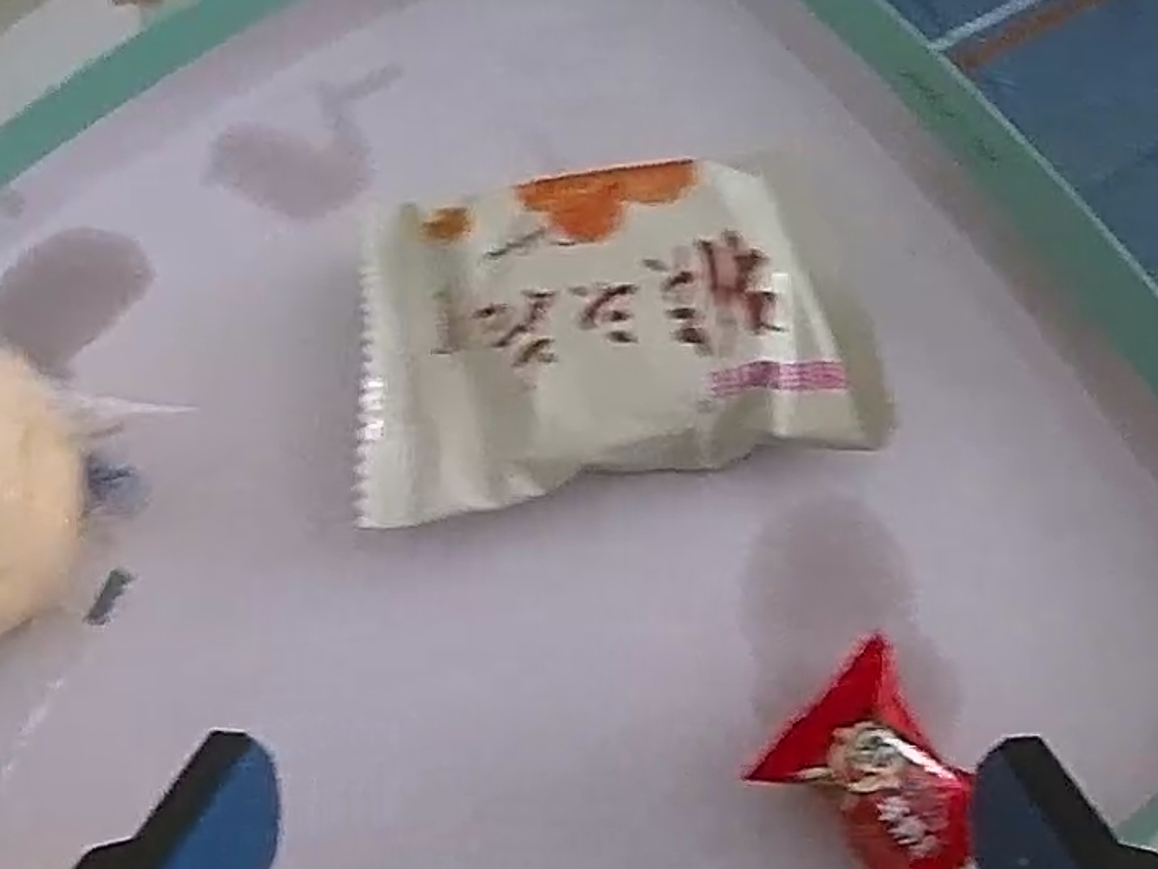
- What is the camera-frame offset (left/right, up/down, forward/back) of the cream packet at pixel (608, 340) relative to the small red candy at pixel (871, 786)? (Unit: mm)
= left by 38, up by 66, forward by 25
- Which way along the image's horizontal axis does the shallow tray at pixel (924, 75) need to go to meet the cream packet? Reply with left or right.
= left
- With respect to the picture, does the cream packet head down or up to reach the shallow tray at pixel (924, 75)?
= up
